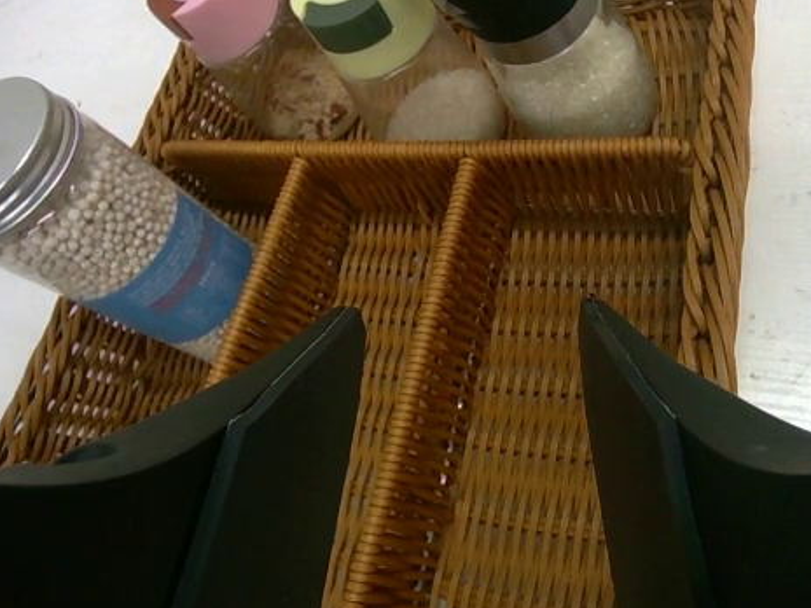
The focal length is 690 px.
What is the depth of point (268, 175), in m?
0.329
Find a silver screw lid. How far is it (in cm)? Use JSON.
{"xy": [6, 144], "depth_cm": 21.2}
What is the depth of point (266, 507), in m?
0.089
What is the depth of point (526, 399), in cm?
27.4
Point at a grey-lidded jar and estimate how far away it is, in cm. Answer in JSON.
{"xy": [41, 193], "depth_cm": 21.2}
